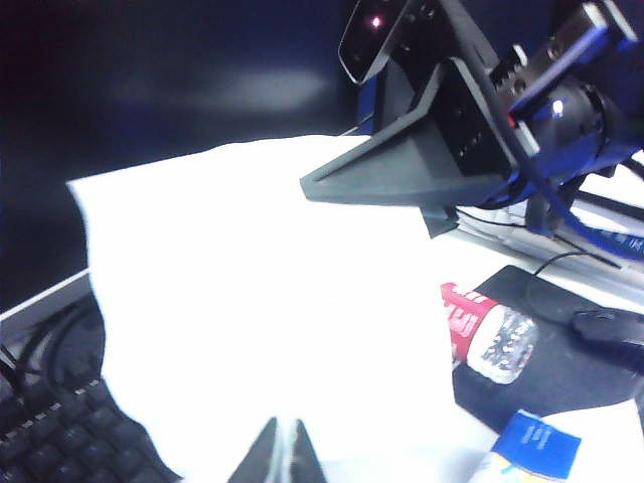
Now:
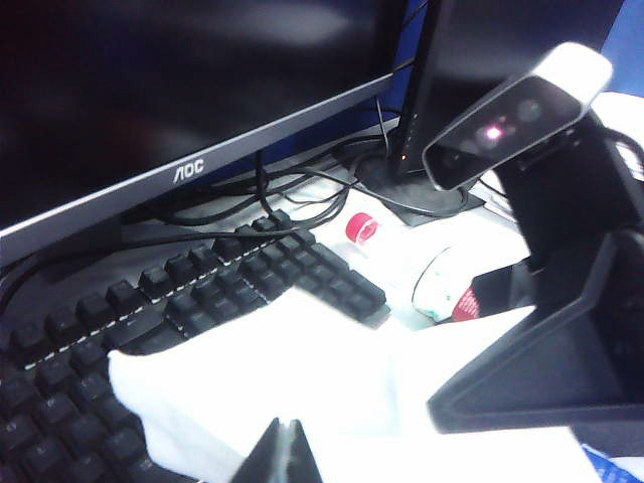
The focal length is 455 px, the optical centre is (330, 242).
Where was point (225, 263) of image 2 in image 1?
hidden
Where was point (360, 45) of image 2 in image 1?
[321, 111]
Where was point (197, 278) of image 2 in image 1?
hidden
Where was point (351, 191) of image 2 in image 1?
hidden
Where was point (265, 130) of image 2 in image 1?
hidden
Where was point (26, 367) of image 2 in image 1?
[77, 392]
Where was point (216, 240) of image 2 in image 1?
hidden
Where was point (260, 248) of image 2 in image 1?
hidden
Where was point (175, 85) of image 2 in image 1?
hidden
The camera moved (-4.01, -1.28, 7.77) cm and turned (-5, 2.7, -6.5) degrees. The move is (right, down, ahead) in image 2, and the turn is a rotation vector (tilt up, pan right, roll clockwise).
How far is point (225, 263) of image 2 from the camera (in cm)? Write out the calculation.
Match in image 1: hidden, so can't triangulate
Estimated depth ≈ 35.1 cm
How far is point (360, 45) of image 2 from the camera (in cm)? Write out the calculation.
Match in image 1: (321, 111)
Lens distortion: small
Without the rotation = (321, 111) rotated by (5, -2.7, 6.5) degrees = (317, 65)
Disparity in x = 317 − 360 = -43 px
Pixels from centre = 317 − 330 = -13 px
Depth = (focal length × move right − pixels from centre × move ahead) ÷ disparity = (455 × (-4.01) − (-13) × 7.77) ÷ (-43) = (-1824.55 − (-101.01)) ÷ (-43) = -1723.54 ÷ (-43) = 40.1 cm
